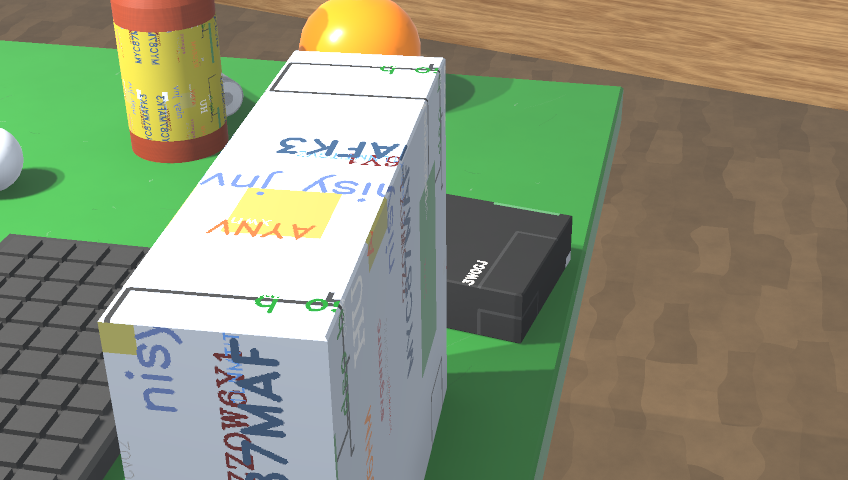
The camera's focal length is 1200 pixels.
The z-distance from the camera to the box near (501,265) is 58.1 cm.
The z-distance from the camera to the spot at (176,157) is 74.7 cm.
The z-distance from the camera to the spot at (304,371) is 30.2 cm.
The z-distance from the camera to the spot at (730,428) is 187.2 cm.
